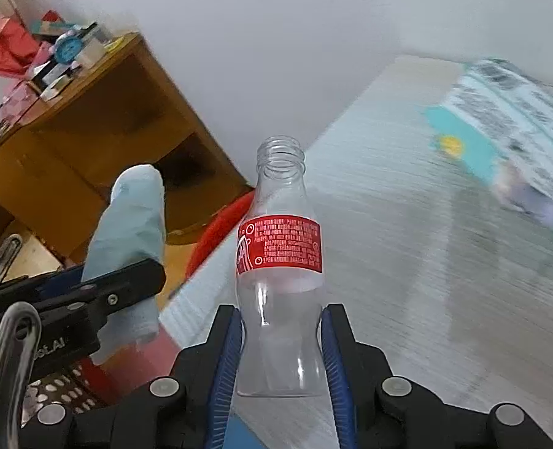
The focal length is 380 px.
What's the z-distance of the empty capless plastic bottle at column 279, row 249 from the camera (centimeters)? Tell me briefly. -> About 12.8 cm.
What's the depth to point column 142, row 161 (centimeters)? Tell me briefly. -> 118.5 cm, roughly.
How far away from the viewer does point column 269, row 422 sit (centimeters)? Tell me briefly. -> About 21.4 cm.
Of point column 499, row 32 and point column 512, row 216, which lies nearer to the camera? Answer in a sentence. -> That's point column 512, row 216.
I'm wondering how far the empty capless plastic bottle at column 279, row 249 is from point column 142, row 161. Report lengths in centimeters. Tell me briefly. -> Looks like 116.7 cm.
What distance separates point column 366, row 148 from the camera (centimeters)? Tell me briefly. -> Roughly 31.6 cm.
